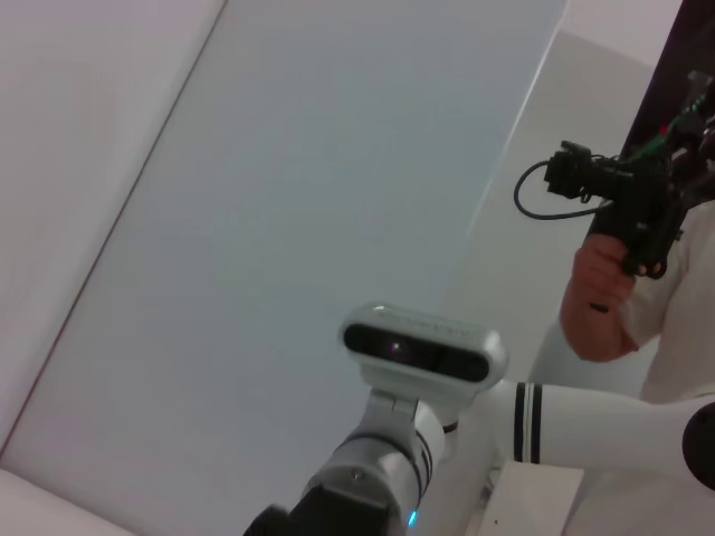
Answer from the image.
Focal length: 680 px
[INFO] estimated depth of point <416, 261>: 79.6 centimetres
[INFO] point <522, 58> depth: 80.5 centimetres
[INFO] point <74, 420> z-depth: 80.4 centimetres
[INFO] estimated 3D distance, point <383, 179> to point <416, 261>: 10.5 centimetres
[INFO] point <384, 21> observed depth: 81.5 centimetres
[INFO] point <64, 383> camera depth: 81.1 centimetres
[INFO] true distance point <64, 383> to point <74, 420>: 4.5 centimetres
